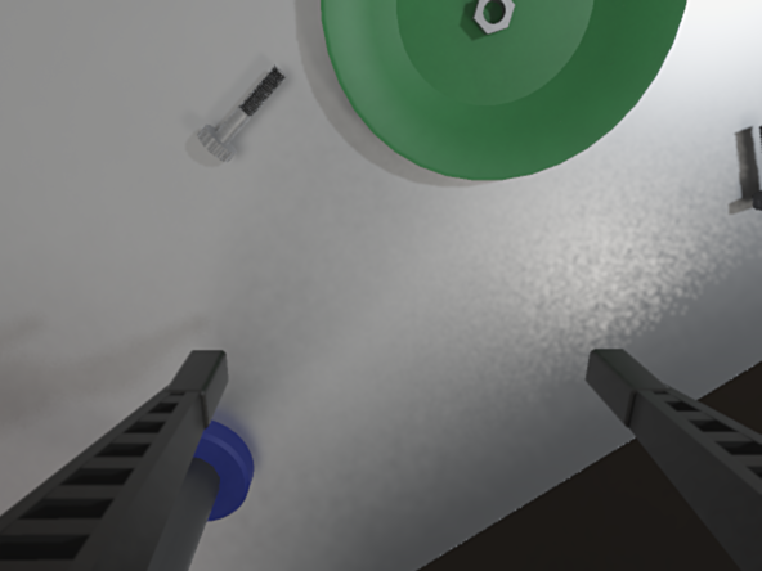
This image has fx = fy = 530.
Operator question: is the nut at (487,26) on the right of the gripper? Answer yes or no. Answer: Yes
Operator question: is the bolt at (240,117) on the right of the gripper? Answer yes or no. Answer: No
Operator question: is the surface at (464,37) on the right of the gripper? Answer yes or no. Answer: Yes
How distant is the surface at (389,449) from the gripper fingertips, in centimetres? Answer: approx 30.8 cm
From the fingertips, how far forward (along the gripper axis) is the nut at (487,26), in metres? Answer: 0.214 m along the approach axis.
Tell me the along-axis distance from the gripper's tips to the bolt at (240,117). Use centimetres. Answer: Approx. 22.0 cm.
